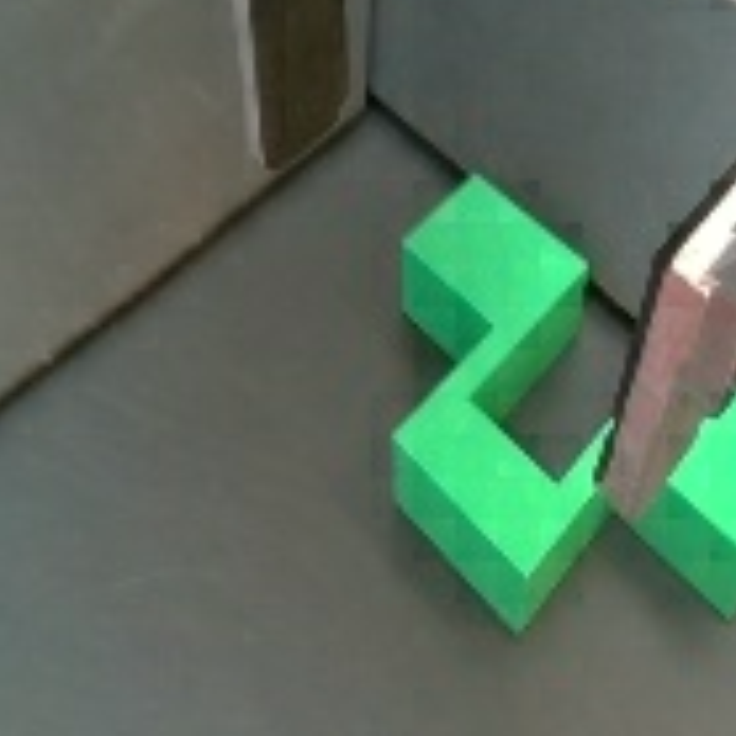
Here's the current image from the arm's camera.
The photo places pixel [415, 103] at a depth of 41.0 cm.
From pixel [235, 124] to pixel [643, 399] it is 29.2 cm.
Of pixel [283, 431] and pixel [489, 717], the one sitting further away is pixel [283, 431].
